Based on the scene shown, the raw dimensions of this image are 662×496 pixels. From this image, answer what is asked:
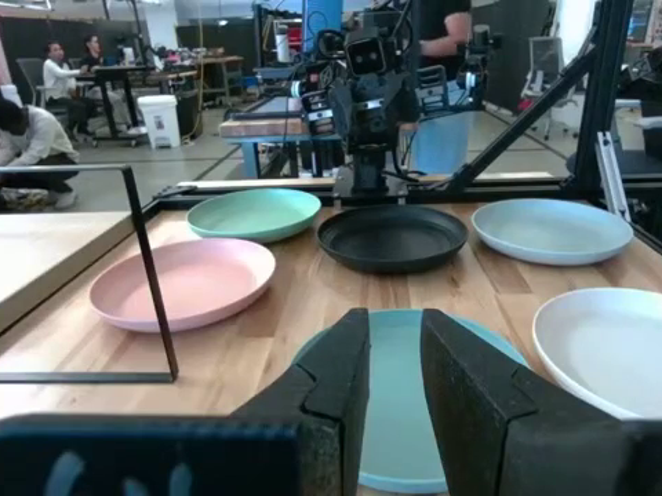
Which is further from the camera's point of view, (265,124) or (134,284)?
(265,124)

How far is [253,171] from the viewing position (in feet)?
6.434

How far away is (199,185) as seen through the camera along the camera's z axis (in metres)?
0.885

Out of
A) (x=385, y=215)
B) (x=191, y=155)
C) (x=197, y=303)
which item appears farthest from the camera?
(x=191, y=155)

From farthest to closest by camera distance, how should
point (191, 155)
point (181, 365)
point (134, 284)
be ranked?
1. point (191, 155)
2. point (134, 284)
3. point (181, 365)

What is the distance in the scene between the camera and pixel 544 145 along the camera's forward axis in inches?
191.34

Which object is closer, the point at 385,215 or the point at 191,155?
the point at 385,215

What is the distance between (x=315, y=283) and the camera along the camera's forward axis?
20.46 inches

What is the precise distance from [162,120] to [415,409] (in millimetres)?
5566

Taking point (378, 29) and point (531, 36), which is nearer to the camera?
point (378, 29)

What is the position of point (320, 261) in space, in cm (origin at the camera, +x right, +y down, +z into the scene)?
(-1.2, 1.7, 57.3)

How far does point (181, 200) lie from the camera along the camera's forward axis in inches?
31.47

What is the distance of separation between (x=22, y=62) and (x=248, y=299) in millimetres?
5259

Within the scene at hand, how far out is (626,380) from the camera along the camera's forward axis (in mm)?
331

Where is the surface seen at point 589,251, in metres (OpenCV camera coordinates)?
(0.320, 0.004, 0.530)

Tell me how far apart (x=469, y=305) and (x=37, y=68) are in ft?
18.184

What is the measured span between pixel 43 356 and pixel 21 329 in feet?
0.218

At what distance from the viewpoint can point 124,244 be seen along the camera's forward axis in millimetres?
666

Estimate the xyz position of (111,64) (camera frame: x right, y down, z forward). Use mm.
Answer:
(-2418, -2031, 5071)

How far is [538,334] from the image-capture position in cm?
37.1

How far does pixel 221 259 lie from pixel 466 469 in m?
0.538

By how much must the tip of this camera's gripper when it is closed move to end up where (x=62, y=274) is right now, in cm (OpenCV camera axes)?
(-16.3, -0.5, 14.3)

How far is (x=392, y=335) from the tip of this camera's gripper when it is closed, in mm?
308

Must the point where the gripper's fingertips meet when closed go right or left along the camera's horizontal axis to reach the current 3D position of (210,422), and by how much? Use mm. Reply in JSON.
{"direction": "left", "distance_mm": 27}

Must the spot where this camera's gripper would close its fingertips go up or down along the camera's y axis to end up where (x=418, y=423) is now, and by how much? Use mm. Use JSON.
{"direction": "down", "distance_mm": 105}

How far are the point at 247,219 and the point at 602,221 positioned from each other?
20.33 inches

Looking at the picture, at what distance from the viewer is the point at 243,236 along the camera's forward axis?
0.598m
